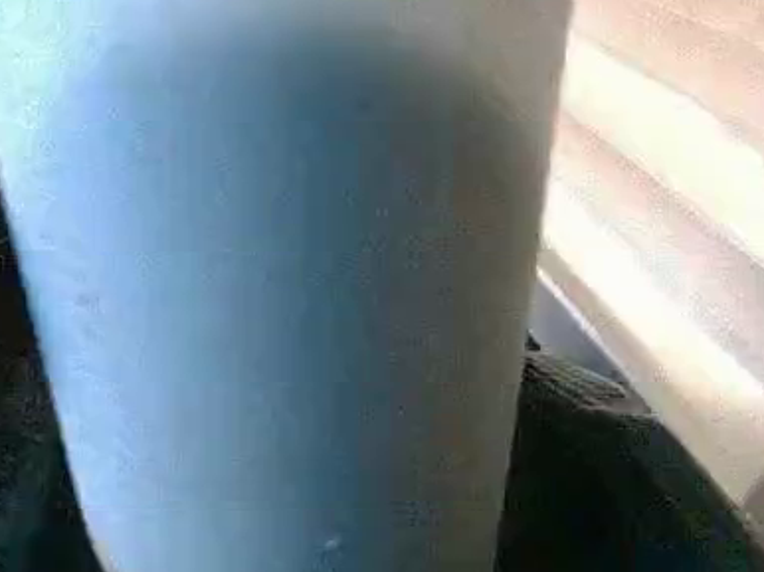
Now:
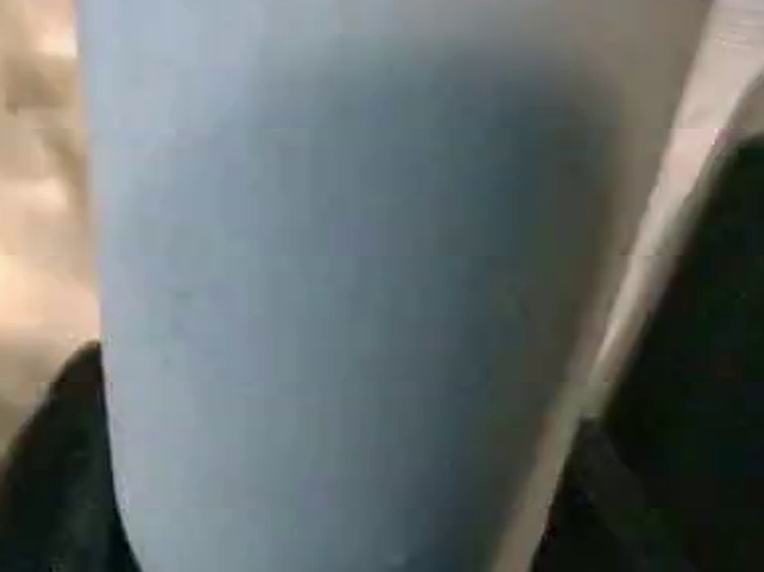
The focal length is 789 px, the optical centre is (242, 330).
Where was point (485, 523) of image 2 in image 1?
on the gripper
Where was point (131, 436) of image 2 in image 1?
moved
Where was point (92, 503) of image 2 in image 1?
on the gripper
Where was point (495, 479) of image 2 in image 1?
on the gripper
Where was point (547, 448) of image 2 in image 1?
on the gripper
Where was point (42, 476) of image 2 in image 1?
on the gripper
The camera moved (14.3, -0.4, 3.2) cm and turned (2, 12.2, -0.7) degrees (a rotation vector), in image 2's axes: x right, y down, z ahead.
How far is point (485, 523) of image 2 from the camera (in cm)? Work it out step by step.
Match in image 1: it moves with the camera, so can't triangulate
Depth by eye: about 6.4 cm
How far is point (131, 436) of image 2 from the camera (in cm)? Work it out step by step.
Match in image 1: it moved, so can't triangulate
Depth by eye: about 6.7 cm
